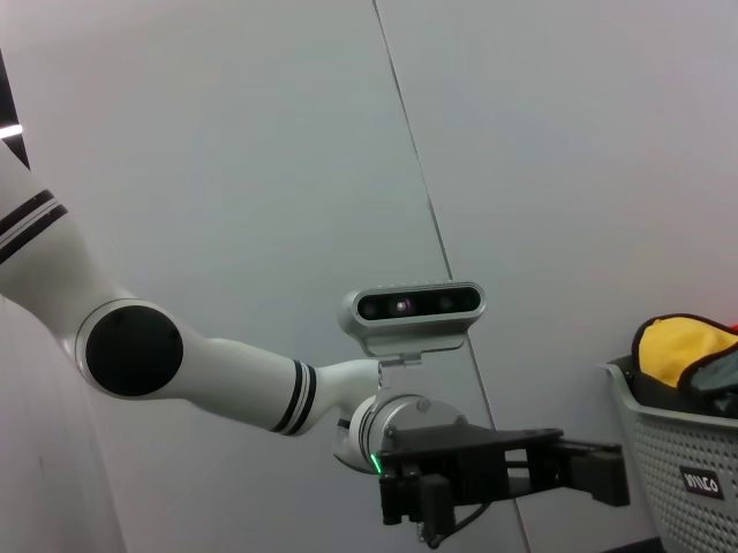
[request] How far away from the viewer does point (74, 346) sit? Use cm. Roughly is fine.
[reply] I'd say 45 centimeters.
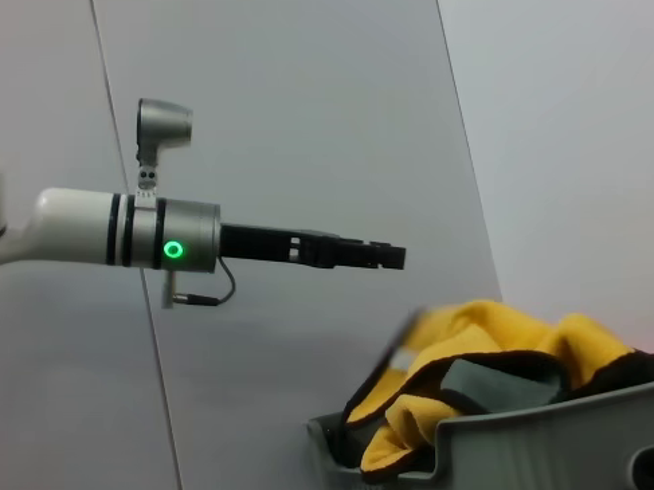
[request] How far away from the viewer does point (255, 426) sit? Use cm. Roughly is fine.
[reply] I'd say 77 centimeters.
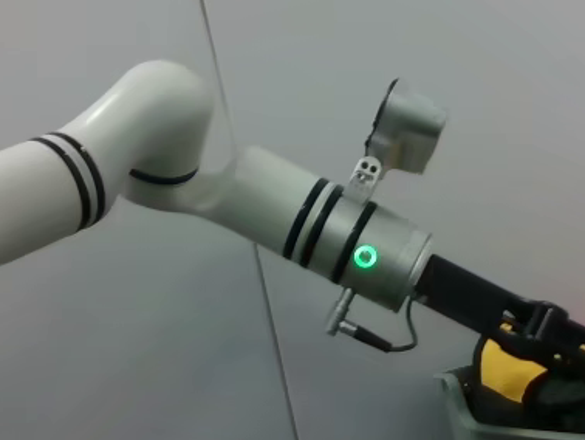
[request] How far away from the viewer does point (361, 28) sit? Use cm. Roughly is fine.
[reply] I'd say 81 centimeters.
